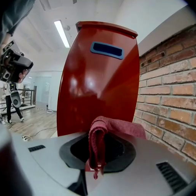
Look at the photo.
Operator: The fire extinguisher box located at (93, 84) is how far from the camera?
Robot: 11.4 centimetres
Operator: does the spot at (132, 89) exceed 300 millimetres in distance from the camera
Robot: no
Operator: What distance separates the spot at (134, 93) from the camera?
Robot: 12.2 centimetres
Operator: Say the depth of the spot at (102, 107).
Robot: 11.8 centimetres
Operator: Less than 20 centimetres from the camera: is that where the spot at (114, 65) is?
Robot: yes
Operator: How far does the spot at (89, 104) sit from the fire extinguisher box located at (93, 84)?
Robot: 4.1 centimetres
